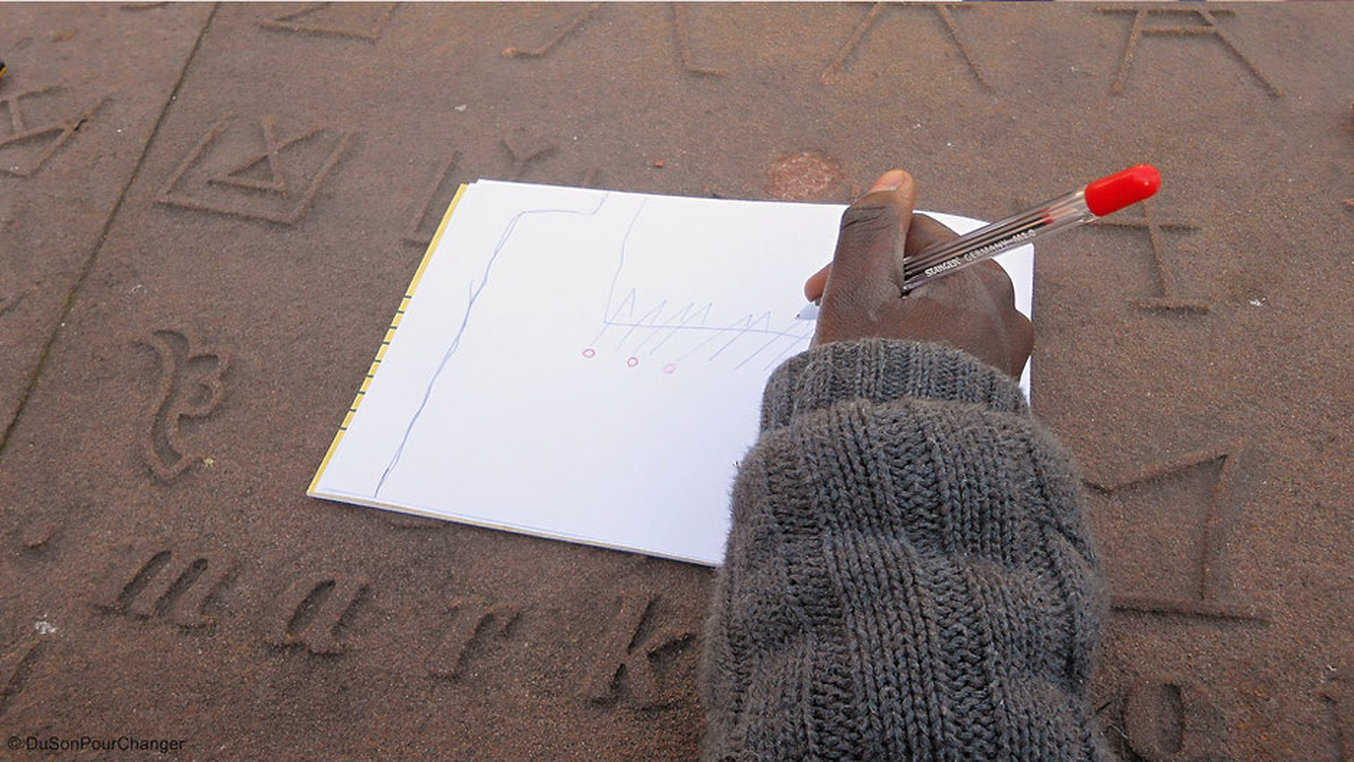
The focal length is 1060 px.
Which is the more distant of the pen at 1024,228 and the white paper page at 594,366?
The white paper page

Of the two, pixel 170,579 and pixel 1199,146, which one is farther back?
Pixel 1199,146

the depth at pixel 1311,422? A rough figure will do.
~417 mm

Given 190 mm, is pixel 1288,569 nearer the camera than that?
No

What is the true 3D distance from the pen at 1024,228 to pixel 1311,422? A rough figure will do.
~156 mm

